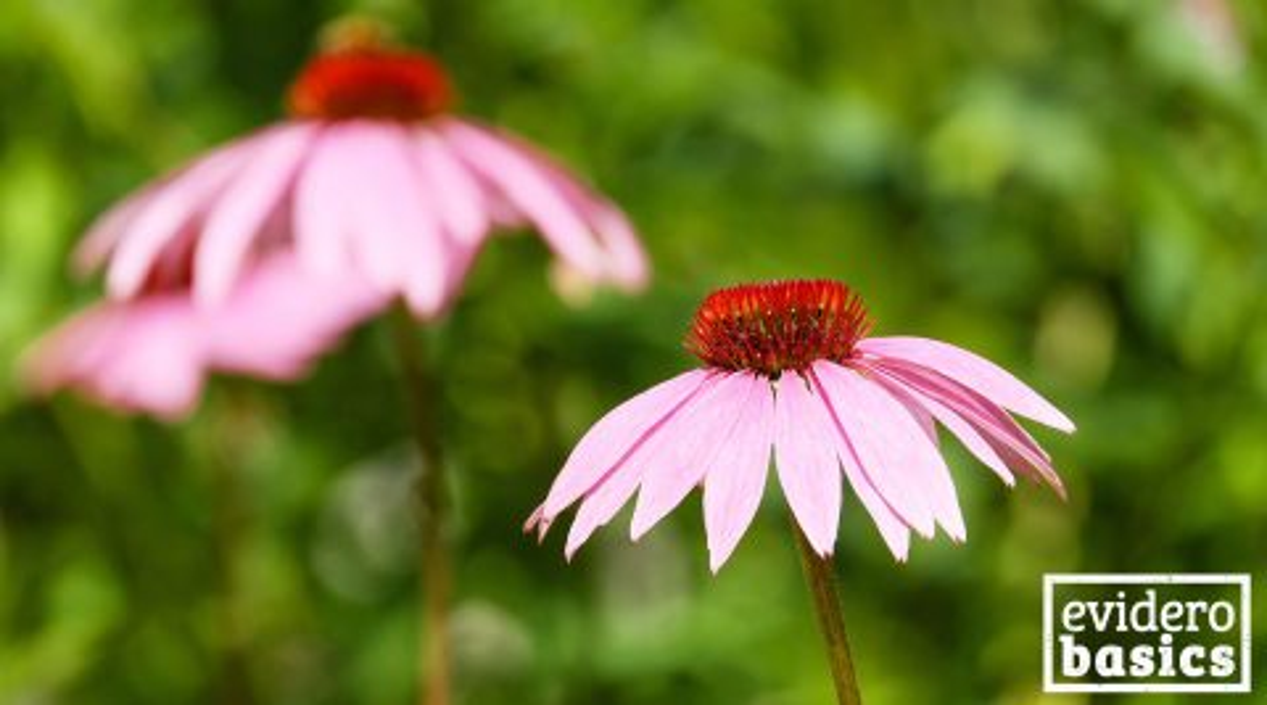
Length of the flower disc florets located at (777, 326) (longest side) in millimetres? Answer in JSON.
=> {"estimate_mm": 31}
